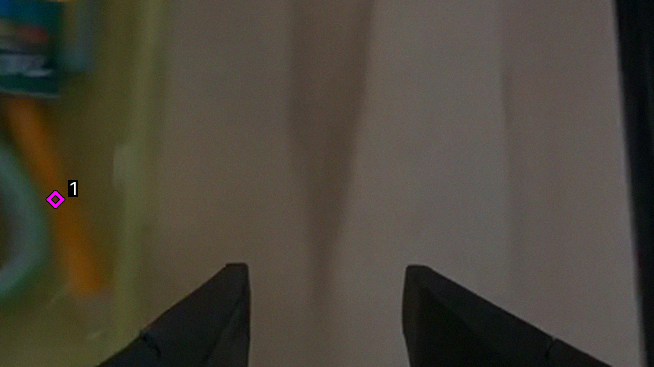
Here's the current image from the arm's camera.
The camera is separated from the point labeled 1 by 18.1cm.
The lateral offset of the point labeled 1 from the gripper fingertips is 8.4cm to the left.
